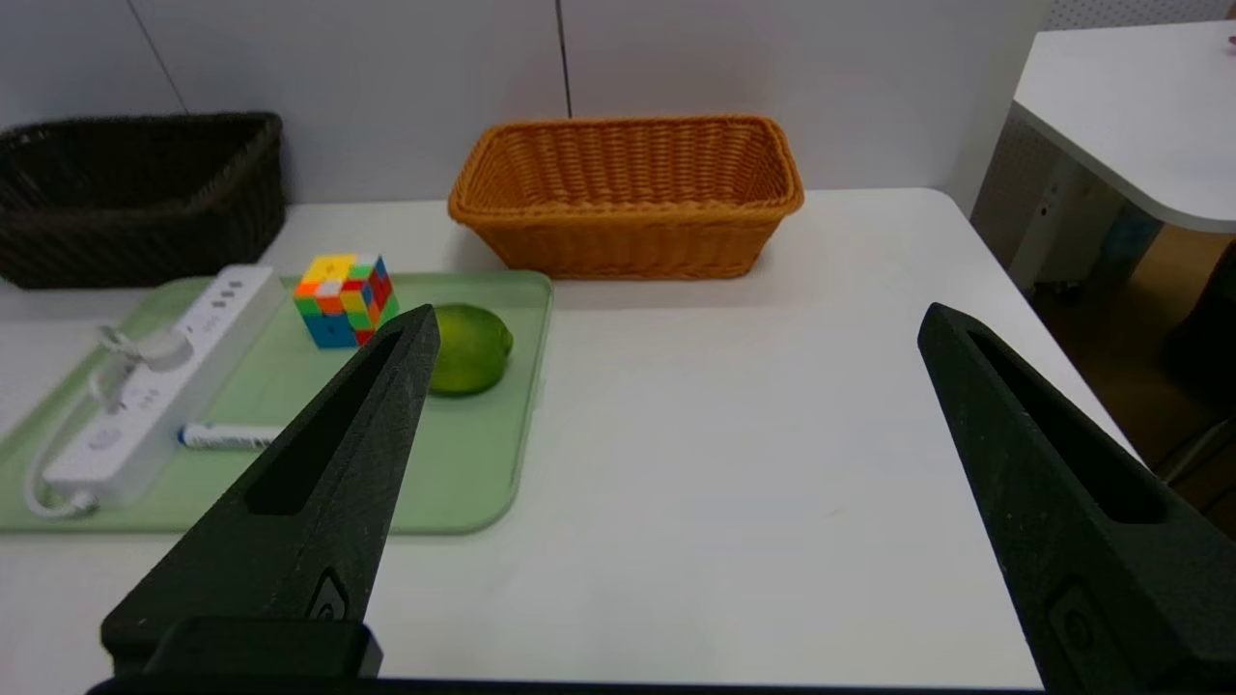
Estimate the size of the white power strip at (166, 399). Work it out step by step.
Real size ≈ 22.1 cm
Edges: (85, 491), (276, 276)
Size in pixels = √((276 - 85)² + (491 - 276)²) = 288 px
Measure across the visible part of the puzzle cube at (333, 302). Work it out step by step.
Real size ≈ 7.3 cm
Edges: (299, 313), (391, 285)
Size in pixels = √((391 - 299)² + (313 - 285)²) = 96 px
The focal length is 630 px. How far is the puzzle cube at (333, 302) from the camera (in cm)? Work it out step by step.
Depth = focal length · real size / size in pixels = 630 · 7.3 / 96 = 47.9 cm
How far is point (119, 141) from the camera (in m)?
0.653
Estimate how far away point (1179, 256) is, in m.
1.813
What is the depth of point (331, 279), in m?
0.485
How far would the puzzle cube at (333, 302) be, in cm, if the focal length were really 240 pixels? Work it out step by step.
Depth = focal length · real size / size in pixels = 240 · 7.3 / 96 = 18.2 cm
